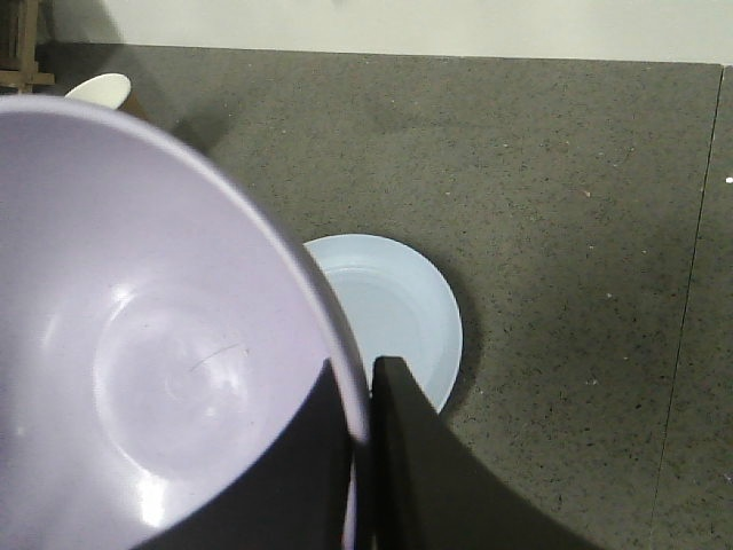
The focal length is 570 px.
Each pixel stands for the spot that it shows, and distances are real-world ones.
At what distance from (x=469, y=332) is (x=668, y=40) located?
1.201ft

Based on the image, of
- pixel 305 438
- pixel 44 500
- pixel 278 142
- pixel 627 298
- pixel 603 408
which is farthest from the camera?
pixel 278 142

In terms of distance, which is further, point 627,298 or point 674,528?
point 627,298

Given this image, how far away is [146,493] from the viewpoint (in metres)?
0.156

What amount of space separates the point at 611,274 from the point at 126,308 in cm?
40.3

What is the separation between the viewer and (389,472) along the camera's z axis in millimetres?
80

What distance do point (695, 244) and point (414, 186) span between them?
253 mm

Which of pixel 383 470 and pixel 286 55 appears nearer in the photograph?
pixel 383 470

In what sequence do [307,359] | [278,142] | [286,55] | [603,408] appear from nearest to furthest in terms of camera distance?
[307,359]
[603,408]
[278,142]
[286,55]

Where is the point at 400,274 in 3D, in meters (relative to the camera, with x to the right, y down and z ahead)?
(0.028, 0.018, 0.492)

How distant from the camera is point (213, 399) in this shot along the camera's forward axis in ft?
0.504

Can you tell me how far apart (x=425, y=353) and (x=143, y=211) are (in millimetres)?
342

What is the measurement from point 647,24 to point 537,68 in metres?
0.113

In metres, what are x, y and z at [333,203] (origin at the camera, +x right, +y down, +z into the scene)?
(-0.035, -0.053, 0.592)

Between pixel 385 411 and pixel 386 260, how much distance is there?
1.342 ft

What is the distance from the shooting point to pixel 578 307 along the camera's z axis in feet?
1.482

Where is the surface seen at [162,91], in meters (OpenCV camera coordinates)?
(-0.294, -0.232, 0.817)

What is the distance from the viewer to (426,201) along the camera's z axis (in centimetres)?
56.0

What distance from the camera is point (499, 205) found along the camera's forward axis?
533 mm

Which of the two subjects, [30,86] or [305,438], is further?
[30,86]

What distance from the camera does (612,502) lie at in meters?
0.368

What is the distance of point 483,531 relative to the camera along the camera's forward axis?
0.200 ft

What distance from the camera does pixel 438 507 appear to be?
0.067m
